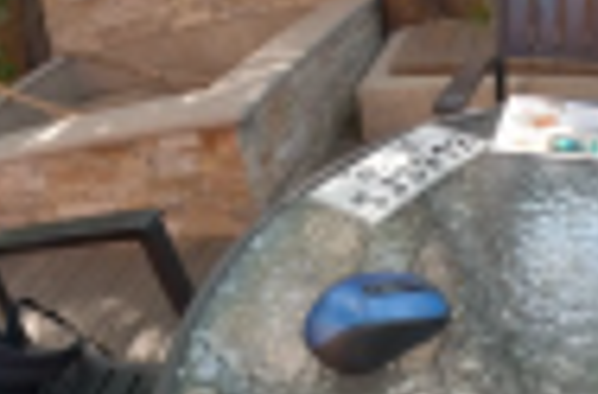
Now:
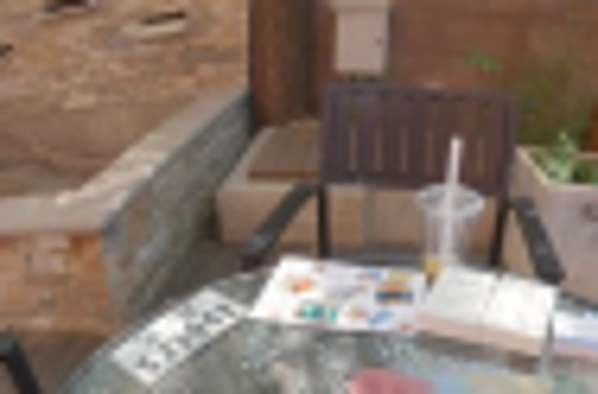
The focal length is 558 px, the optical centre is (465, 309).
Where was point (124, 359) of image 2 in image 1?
[333, 195]
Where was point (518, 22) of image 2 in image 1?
out of view
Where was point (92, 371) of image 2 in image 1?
[287, 214]
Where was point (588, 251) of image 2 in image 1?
out of view
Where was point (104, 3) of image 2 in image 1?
out of view
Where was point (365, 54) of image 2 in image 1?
out of view
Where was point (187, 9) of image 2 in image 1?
out of view
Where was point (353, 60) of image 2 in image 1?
out of view
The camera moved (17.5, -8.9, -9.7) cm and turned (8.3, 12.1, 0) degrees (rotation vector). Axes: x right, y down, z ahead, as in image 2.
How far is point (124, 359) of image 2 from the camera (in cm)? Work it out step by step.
Same point in image 1: (333, 195)
Lens distortion: too large to triangulate
Estimated depth ≈ 55.2 cm
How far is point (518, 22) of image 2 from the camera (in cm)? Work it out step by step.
Same point in image 1: out of view, so can't triangulate
Estimated depth ≈ 311.0 cm
